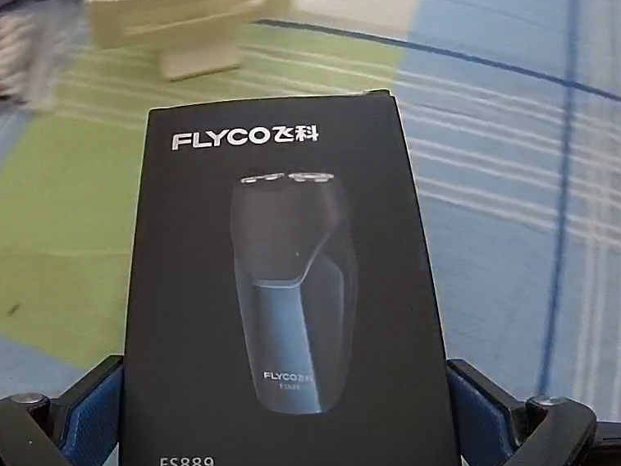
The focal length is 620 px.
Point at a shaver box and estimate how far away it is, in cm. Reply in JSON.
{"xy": [285, 381], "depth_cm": 12.0}
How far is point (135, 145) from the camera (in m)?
0.240
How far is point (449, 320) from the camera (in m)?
0.195
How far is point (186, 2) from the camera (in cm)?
23.5
